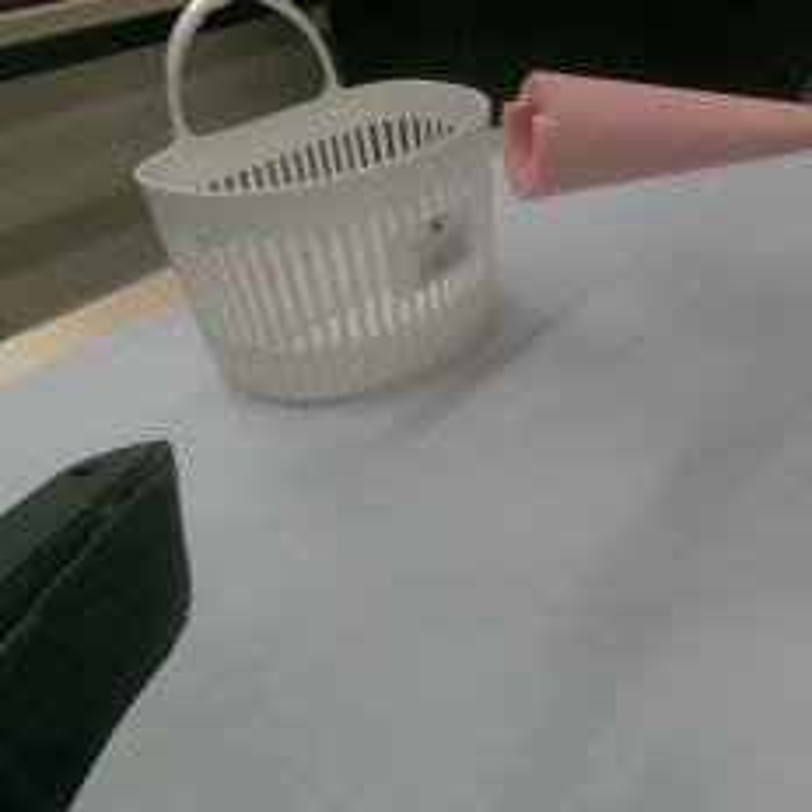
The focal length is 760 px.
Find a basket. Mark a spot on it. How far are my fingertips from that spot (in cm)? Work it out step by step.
Where the fingertips would meet: at (528, 470), depth ≈ 11.4 cm
Basket: at (320, 204), depth ≈ 27.9 cm
Ahead = object depth − fingertip depth = 27.9 − 11.4 = 16.5 cm
Right of the fingertips ≈ -6.3 cm
Down from the fingertips ≈ -8.7 cm
Distance = √(ahead² + right² + down²) = √(16.5² + (-6.3)² + (-8.7)²) = 19.7 cm
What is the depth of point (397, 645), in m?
0.230
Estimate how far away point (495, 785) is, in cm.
19.2
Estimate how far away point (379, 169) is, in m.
0.283
